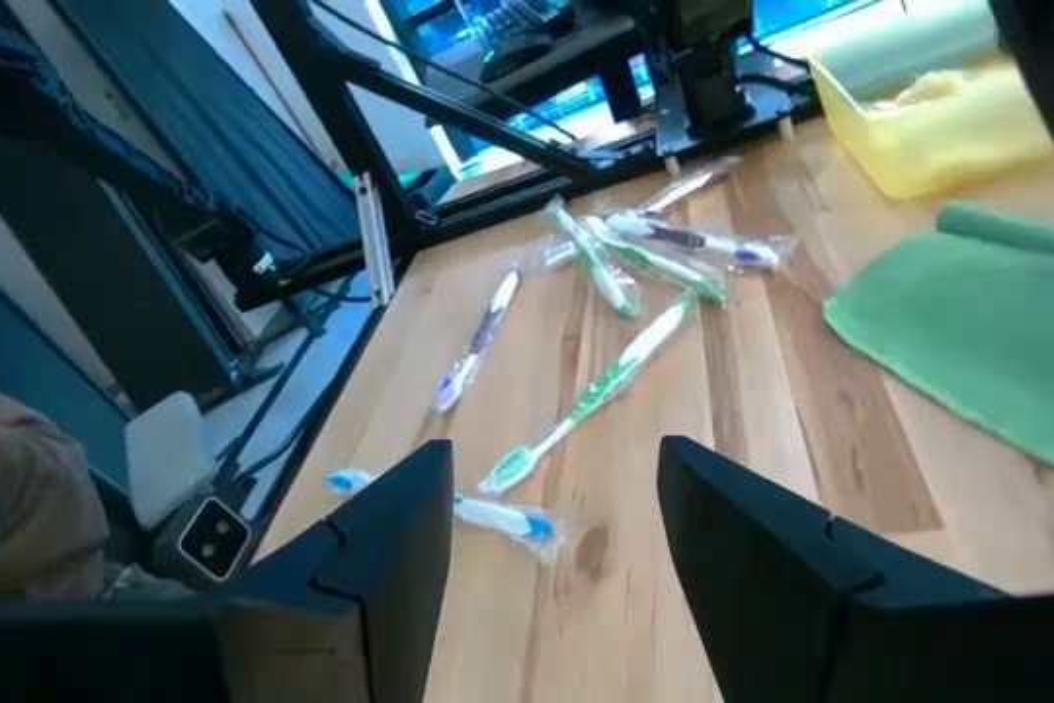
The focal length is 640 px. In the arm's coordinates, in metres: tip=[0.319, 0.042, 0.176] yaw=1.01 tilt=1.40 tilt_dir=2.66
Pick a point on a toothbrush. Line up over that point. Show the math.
Toothbrush: pixel (514, 469)
Going straight down, the gripper lands: below the image
Gap right in the image: about -0.087 m
Gap up in the image: about 0.208 m
Image right, in the arm's axes = (cos(yaw), sin(yaw)) = (cos(1.01), sin(1.01)) = (0.532, 0.847)
Image up, in the arm's axes = (-sin(yaw), cos(yaw)) = (-0.847, 0.532)
Move = gap right * image right + gap up * image up = -0.087 * (0.532, 0.847) + 0.208 * (-0.847, 0.532) = (-0.222, 0.037) m
Target = tip + move = (0.319, 0.042) + (-0.222, 0.037) = (0.097, 0.079) m
Length of the move = sqrt((-0.222)^2 + 0.037^2) = 0.225 m
Lined up before the move (within 0.02 m)? 0.225 >= 0.02, so no
